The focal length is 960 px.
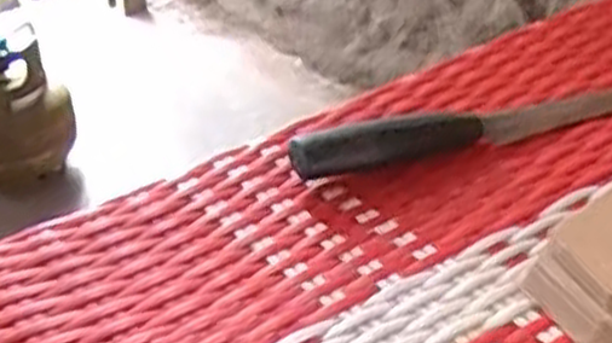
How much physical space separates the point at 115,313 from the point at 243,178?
0.121m

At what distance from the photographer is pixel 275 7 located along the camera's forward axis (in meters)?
2.347

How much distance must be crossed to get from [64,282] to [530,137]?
10.59 inches

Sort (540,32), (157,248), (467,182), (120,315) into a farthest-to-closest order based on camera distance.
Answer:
1. (540,32)
2. (467,182)
3. (157,248)
4. (120,315)

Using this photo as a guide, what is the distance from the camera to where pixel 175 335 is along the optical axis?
1.340 feet

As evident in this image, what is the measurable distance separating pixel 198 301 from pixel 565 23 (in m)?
0.362

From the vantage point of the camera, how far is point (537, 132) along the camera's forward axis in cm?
54.8

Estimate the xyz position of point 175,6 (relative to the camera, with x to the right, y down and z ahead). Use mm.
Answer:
(-363, -460, 2657)

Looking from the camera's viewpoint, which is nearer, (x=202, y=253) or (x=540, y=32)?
(x=202, y=253)

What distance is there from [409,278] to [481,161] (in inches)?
4.10

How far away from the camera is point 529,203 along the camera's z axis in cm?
49.9

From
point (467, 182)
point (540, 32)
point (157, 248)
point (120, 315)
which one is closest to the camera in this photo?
point (120, 315)

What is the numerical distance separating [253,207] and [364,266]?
71 mm

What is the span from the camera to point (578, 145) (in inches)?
21.29

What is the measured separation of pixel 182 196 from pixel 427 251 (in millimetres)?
128

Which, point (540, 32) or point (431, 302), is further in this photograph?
point (540, 32)

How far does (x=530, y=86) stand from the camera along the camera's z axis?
59.6 centimetres

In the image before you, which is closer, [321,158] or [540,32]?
[321,158]

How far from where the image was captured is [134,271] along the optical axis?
1.457 feet

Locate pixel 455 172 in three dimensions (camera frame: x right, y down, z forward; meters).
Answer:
(0.077, 0.001, 0.513)

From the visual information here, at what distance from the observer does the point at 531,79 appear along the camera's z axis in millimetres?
602

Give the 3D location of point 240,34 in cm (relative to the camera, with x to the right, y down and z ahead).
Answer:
(-16.4, -34.0, 237.8)

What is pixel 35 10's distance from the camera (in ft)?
8.170
